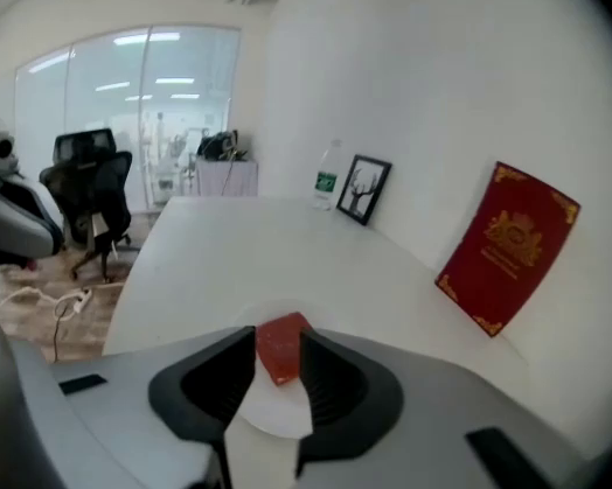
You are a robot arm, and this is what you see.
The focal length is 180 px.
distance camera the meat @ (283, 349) 15 cm
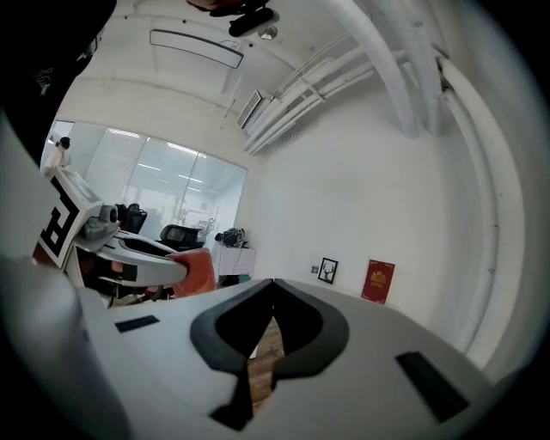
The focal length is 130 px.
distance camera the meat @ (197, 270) 15 cm
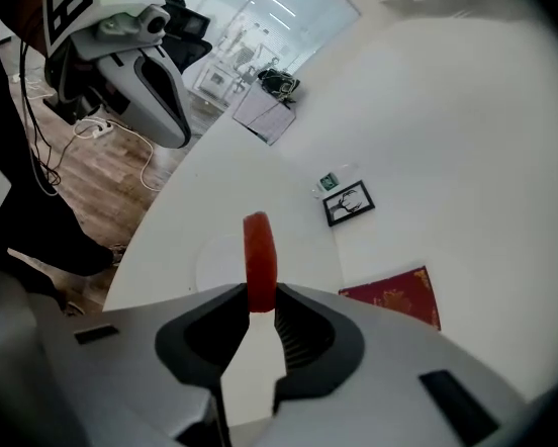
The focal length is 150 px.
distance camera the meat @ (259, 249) 10 cm
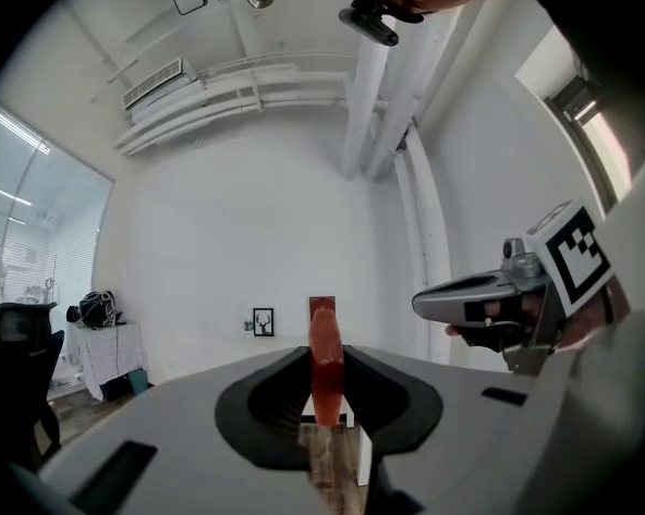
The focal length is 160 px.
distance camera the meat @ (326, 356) 9 cm
